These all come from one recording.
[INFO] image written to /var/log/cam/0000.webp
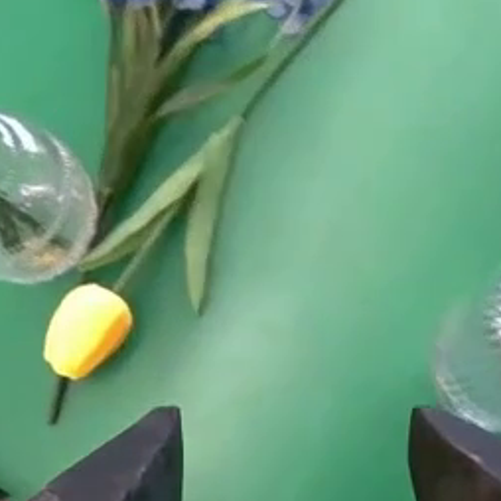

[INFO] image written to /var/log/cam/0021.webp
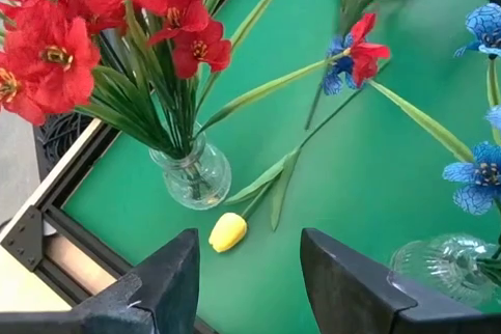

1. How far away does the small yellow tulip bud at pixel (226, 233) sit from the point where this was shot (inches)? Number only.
14.2
